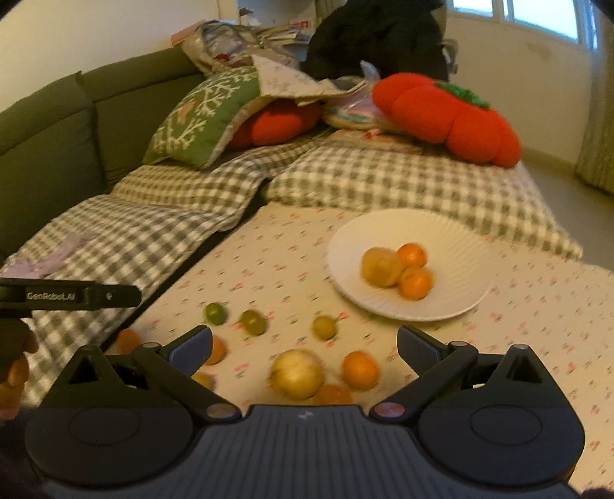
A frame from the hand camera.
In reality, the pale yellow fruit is 5.0 cm wide.
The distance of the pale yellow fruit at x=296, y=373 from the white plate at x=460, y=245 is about 27.3 cm.
